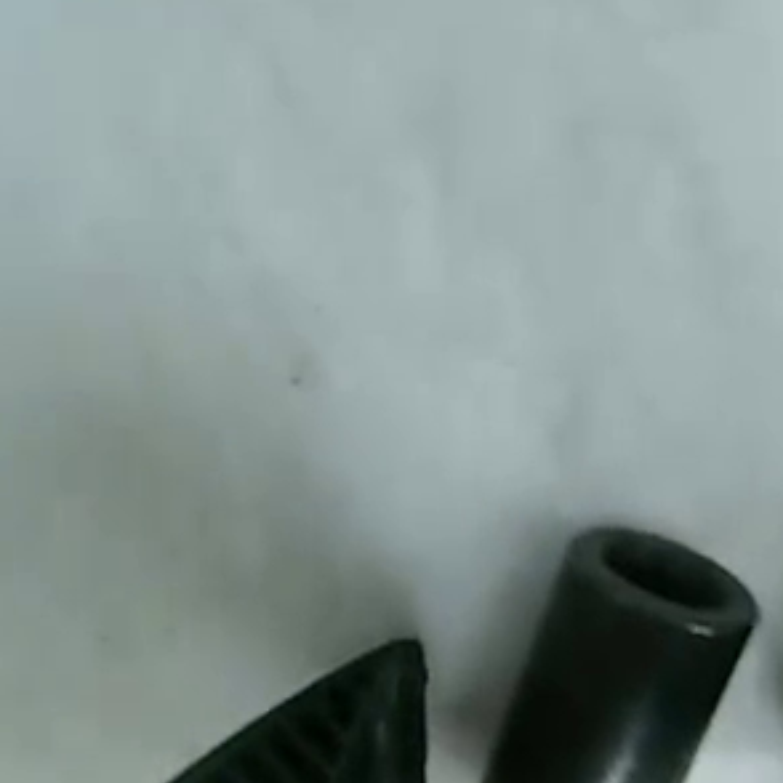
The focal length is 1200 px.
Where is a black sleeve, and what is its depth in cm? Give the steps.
Pixel: (608, 781)
Endpoints: (514, 692), (689, 770)
Size in pixels = √((689 − 514)² + (770 − 692)²) = 192 px
Real size ≈ 1.9 cm
Distance = focal length × real size ÷ size in pixels = 1200 × 1.9 ÷ 192 = 11.9 cm
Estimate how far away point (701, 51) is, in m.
0.102
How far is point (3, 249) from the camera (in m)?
0.111
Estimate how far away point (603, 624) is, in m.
0.110
